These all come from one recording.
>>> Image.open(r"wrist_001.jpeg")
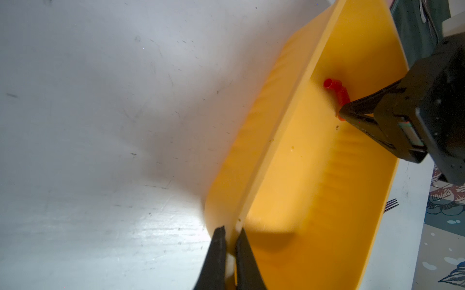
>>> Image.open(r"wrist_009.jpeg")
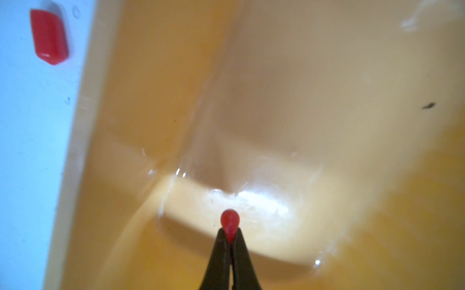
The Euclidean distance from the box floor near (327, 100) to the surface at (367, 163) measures 2 inches.
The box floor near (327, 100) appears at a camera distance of 4 inches.
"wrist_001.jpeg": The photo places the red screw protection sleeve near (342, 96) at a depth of 8 inches.
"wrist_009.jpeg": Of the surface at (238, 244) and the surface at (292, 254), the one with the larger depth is the surface at (292, 254).
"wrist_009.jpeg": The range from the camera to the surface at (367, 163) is 4 inches.
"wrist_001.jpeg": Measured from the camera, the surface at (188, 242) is 5 inches away.
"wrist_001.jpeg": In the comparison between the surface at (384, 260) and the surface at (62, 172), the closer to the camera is the surface at (62, 172).
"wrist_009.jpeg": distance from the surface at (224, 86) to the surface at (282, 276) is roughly 6 inches
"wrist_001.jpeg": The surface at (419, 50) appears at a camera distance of 13 inches.
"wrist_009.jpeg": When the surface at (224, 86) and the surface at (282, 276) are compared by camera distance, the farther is the surface at (282, 276).
